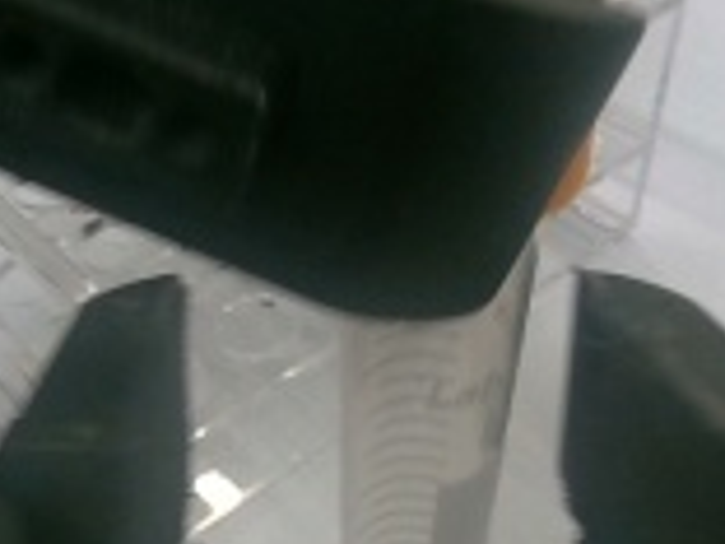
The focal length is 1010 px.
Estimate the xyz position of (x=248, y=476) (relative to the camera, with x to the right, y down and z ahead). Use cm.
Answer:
(-2.5, 4.5, 22.0)

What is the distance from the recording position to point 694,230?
279mm

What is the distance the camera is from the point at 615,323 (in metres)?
0.096

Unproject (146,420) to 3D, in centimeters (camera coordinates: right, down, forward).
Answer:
(-1.8, 1.3, 8.3)

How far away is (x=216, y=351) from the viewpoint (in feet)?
0.692

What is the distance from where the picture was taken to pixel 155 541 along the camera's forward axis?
0.083 metres

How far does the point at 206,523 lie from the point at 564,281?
0.113 m

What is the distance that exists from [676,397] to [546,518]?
13.6 centimetres

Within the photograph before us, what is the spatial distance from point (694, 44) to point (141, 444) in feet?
1.021

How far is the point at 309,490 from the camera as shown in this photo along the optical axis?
218 mm

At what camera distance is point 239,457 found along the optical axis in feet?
0.736

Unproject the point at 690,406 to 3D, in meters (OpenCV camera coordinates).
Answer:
(0.026, 0.011, 0.081)

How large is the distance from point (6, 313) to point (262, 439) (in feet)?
0.273

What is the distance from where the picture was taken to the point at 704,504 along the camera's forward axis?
0.256 ft

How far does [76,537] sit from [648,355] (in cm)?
5.0

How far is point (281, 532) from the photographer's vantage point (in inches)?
8.28

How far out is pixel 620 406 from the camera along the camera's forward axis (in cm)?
9.2
